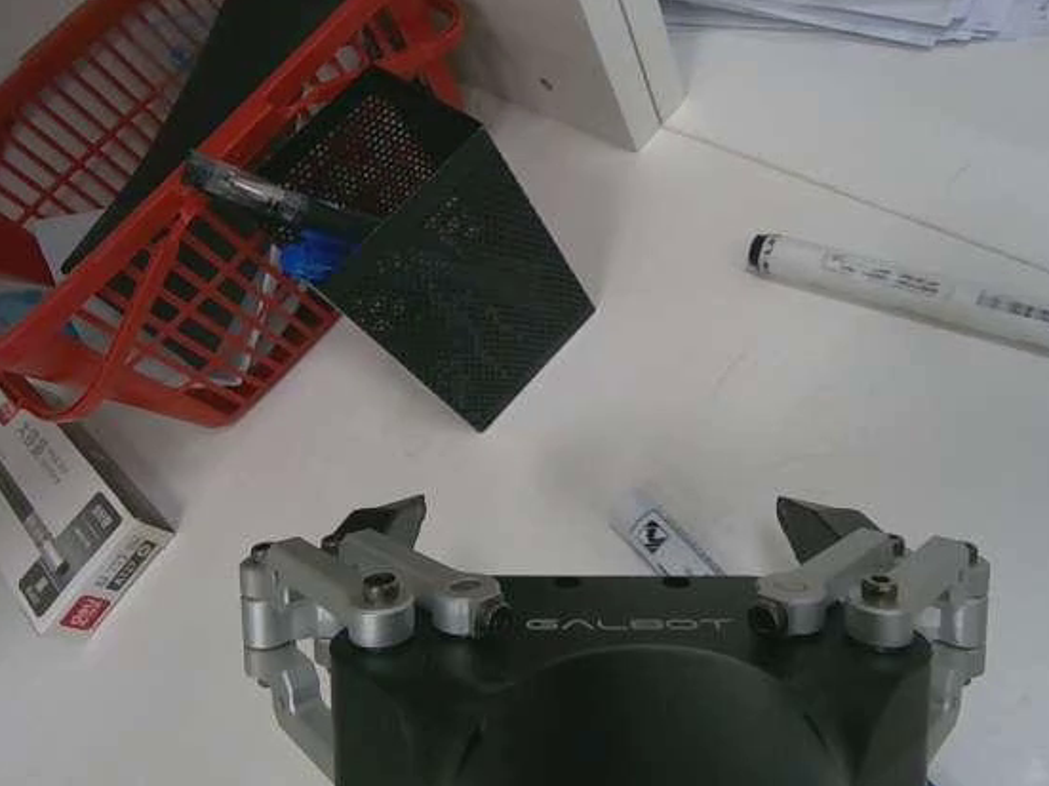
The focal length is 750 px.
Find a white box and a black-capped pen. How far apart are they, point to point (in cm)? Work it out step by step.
White box: pixel (52, 516), depth ≈ 30.9 cm
Black-capped pen: pixel (956, 313), depth ≈ 23.5 cm
Gap across the image ≈ 35.0 cm
Depth gap = 30.9 - 23.5 = 7.4 cm
Total distance = √(gap across the image² + depth gap²) = √(35.0² + 7.4²) = 35.8 cm
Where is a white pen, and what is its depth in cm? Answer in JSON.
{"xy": [665, 539], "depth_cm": 23.2}
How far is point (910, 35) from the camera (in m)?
0.304
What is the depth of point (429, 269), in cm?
22.4
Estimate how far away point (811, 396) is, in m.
0.248
